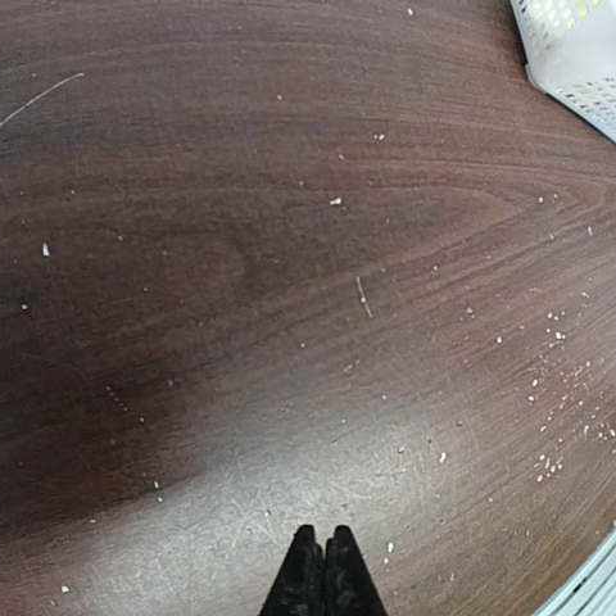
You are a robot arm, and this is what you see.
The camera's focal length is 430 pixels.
Say whether the white perforated basket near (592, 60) is less than 0.83 m from the pincer tips. Return a boolean. True
